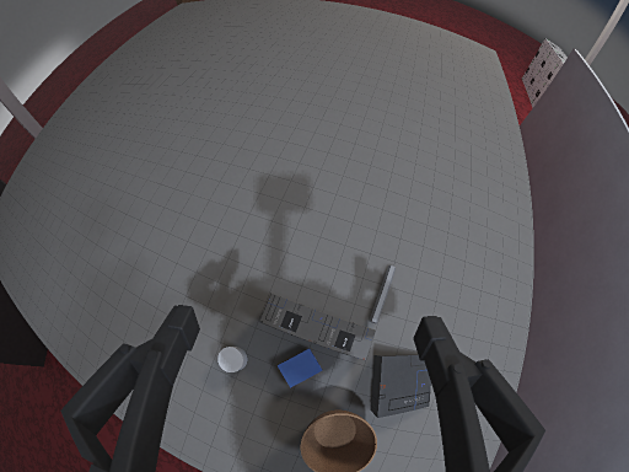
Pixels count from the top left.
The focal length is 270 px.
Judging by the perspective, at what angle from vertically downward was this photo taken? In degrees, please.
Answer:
22
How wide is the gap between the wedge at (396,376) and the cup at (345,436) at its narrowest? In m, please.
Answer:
0.011
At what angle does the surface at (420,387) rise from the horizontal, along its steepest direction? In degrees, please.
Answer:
26
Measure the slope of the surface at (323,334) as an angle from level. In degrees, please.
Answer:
0
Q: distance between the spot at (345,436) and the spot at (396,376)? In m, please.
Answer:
0.087
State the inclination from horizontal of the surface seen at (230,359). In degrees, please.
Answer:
0
